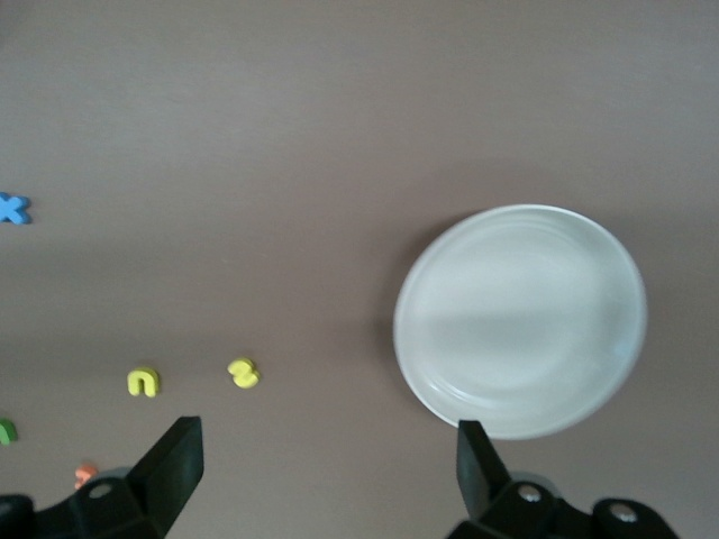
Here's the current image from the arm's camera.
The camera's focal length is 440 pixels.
What is the depth value of the spot at (572, 29) (centimeters)?
=> Approximately 31.4 cm.
How far away from the viewer does the spot at (506, 335) sit (centimeters)?
=> Approximately 36.7 cm.
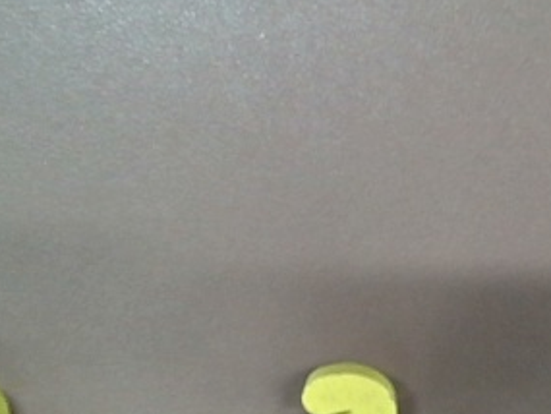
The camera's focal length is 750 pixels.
What is the depth value of the spot at (16, 97) (centimeters)?
=> Approximately 16.8 cm.
How far away from the viewer does the spot at (53, 378) sit (centimeters)?
=> Approximately 17.1 cm.
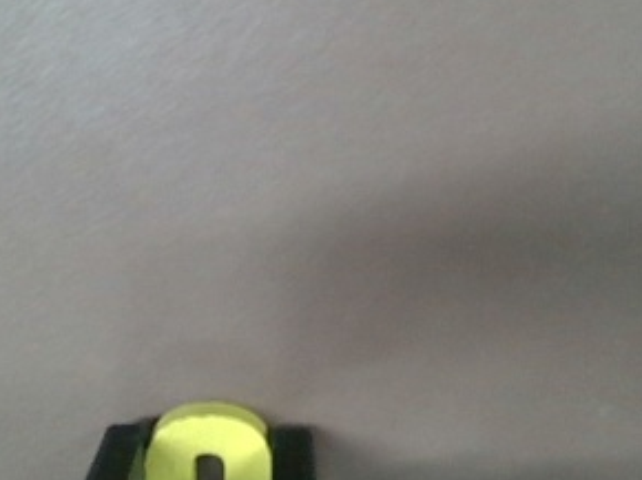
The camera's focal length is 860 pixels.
What is the depth value of the spot at (370, 388) (centimeters)?
=> Approximately 16.1 cm.
How far away from the viewer does the spot at (563, 434) sit (centimeters)?
=> Approximately 15.8 cm.
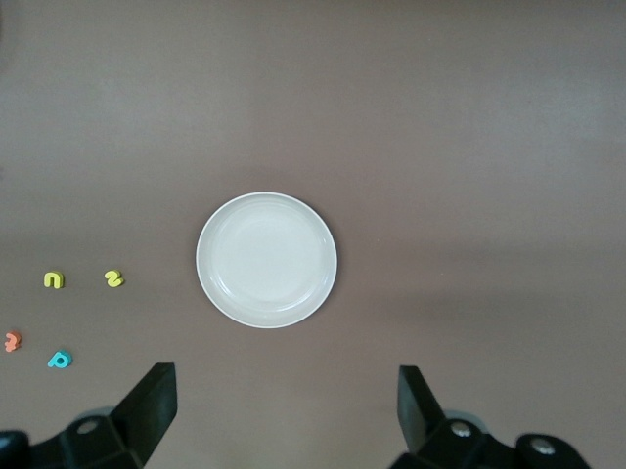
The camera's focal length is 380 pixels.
What is the depth value of the spot at (119, 427) (centimeters)?
=> Approximately 11.2 cm.
How far away from the viewer does the spot at (222, 362) sit (centimeters)?
=> Approximately 59.2 cm.
